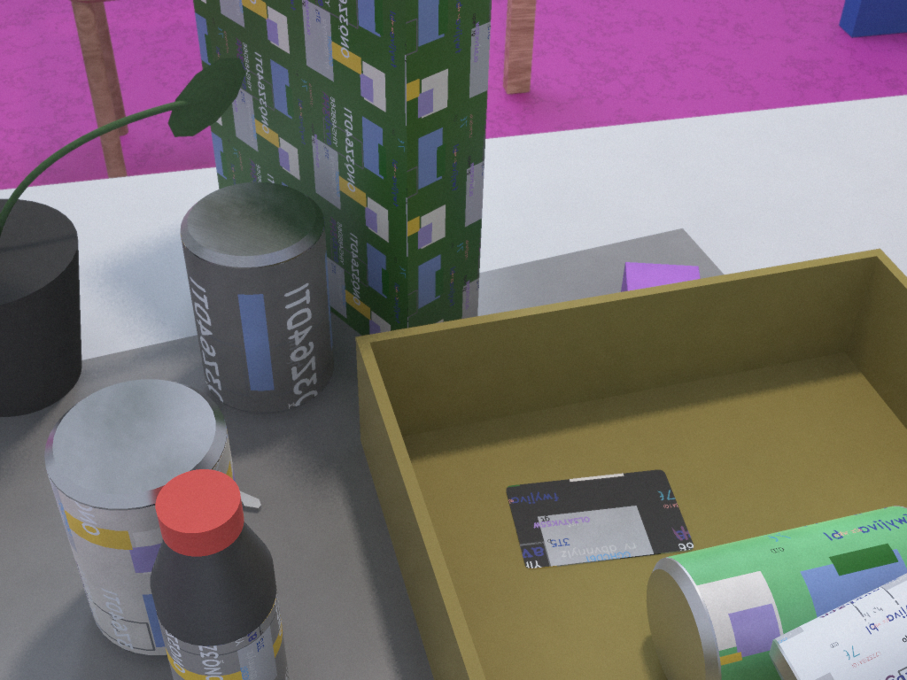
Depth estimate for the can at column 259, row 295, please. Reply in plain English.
The depth is 22.7 inches.
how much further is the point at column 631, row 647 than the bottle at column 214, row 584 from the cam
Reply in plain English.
Just about 4.3 inches.
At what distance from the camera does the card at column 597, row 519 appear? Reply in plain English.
Maybe 22.8 inches.
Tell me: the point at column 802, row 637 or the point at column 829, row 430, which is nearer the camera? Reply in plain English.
The point at column 802, row 637 is nearer.
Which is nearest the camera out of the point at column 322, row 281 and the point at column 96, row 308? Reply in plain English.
It looks like the point at column 322, row 281 is nearer.
